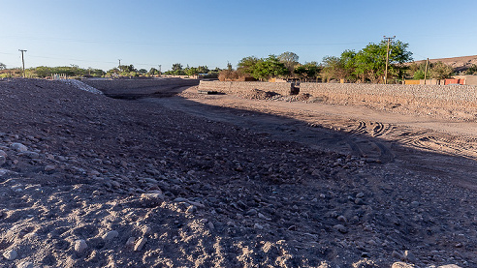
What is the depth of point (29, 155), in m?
3.92
